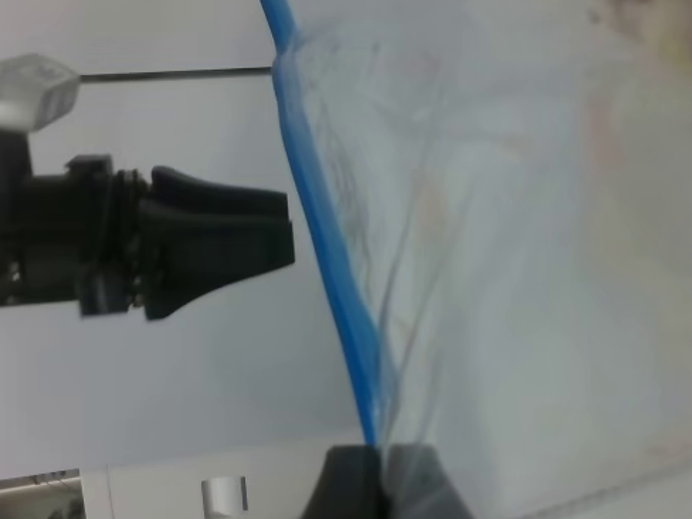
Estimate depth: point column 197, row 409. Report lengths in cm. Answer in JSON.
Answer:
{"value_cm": 86.0}
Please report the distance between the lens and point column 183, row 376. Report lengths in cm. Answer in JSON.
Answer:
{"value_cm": 84.3}
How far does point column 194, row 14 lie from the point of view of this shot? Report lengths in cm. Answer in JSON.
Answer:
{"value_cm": 71.8}
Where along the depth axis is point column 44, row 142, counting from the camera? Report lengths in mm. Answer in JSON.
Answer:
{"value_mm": 734}
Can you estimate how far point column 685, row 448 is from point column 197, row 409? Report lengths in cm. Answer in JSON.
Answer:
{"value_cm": 58.4}
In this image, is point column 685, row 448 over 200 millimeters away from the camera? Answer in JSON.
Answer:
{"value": true}
